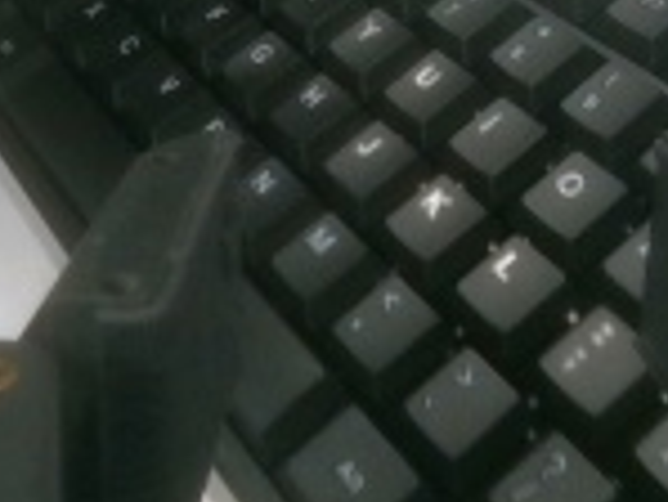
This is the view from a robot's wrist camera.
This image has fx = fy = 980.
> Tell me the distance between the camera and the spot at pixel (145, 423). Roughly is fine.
7 centimetres.
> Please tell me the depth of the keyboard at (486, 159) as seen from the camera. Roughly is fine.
17 centimetres.
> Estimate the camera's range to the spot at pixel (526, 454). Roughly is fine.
15 centimetres.
